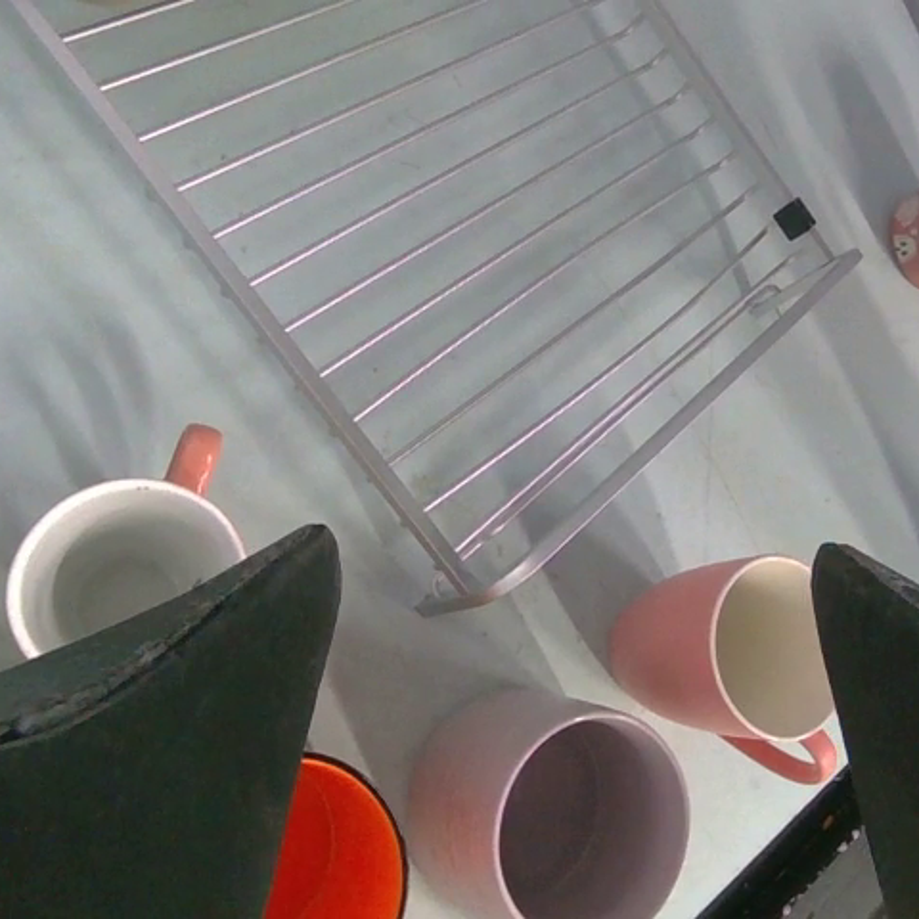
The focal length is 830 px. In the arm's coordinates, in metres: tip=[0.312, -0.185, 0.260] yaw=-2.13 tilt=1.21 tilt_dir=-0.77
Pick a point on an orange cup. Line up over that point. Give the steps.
Orange cup: pixel (341, 860)
Spot straight below the gripper: (301, 637)
Gap right in the picture ≈ 0.011 m
Gap up in the picture ≈ -0.082 m
Picture right, in the arm's axes = (cos(yaw), sin(yaw)) = (cos(-2.13), sin(-2.13)) = (-0.531, -0.848)
Picture up, in the arm's axes = (-sin(yaw), cos(yaw)) = (0.848, -0.531)
Move = gap right × picture right + gap up × picture up = 0.011 × (-0.531, -0.848) + (-0.082) × (0.848, -0.531) = (-0.075, 0.034) m
Target = tip + move = (0.312, -0.185) + (-0.075, 0.034) = (0.237, -0.151) m
Length of the move = √((-0.075)² + 0.034²) = 0.082 m
Lined up to begin with (within 0.02 m)? 0.082 ≥ 0.02, so no
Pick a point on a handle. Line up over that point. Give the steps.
Handle: pixel (196, 454)
Spot straight below the gripper: (301, 637)
Gap right in the picture ≈ -0.055 m
Gap up in the picture ≈ 0.059 m
Picture right, in the arm's axes = (cos(yaw), sin(yaw)) = (cos(-2.13), sin(-2.13)) = (-0.531, -0.848)
Picture up, in the arm's axes = (-sin(yaw), cos(yaw)) = (0.848, -0.531)
Move = gap right × picture right + gap up × picture up = -0.055 × (-0.531, -0.848) + 0.059 × (0.848, -0.531) = (0.079, 0.015) m
Target = tip + move = (0.312, -0.185) + (0.079, 0.015) = (0.391, -0.170) m
Length of the move = √(0.079² + 0.015²) = 0.080 m
Lined up to begin with (within 0.02 m)? 0.080 ≥ 0.02, so no
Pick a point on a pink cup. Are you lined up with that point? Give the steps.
Pink cup: pixel (544, 795)
Spot straight below the gripper: (301, 637)
Gap right in the picture ≈ 0.119 m
Gap up in the picture ≈ -0.071 m
Picture right, in the arm's axes = (cos(yaw), sin(yaw)) = (cos(-2.13), sin(-2.13)) = (-0.531, -0.848)
Picture up, in the arm's axes = (-sin(yaw), cos(yaw)) = (0.848, -0.531)
Move = gap right × picture right + gap up × picture up = 0.119 × (-0.531, -0.848) + (-0.071) × (0.848, -0.531) = (-0.123, -0.063) m
Target = tip + move = (0.312, -0.185) + (-0.123, -0.063) = (0.189, -0.248) m
Length of the move = √((-0.123)² + (-0.063)²) = 0.138 m
Lined up (within 0.02 m)? 0.138 ≥ 0.02, so no
